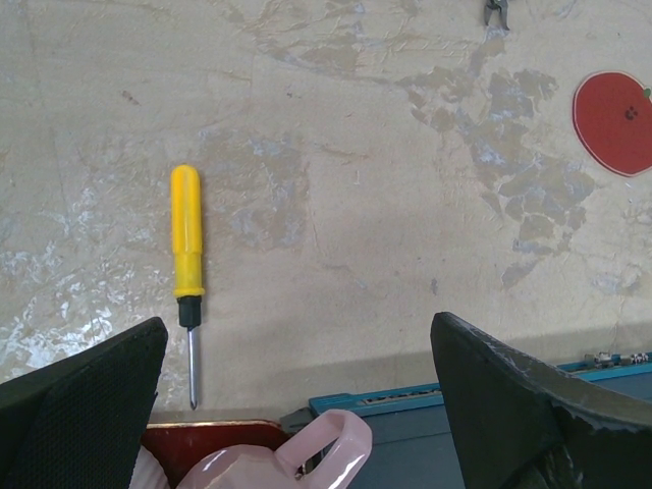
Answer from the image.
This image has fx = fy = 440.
1. In a pixel editor, which arrow, right or left, would you hold to drag a marker placed on the yellow screwdriver located at (186,238) over to the pink cup handle located at (348,457)?
Right
2. Sweeping a ruler's edge bottom-to-top across the picture, which object does it meet first, the yellow screwdriver located at (186,238) or the pink cup handle located at (348,457)?
The pink cup handle
3. From the viewpoint of someone looking back toward the camera, is the yellow screwdriver located at (186,238) left of the pink cup handle located at (348,457)?
No
4. If the camera pans steadily, which direction, left or right, makes the red coaster located at (615,117) drop out of view soonest?
Left
5. Should a centred tool travel away from or towards the right side of the frame to grab the red coaster located at (615,117)?
Towards
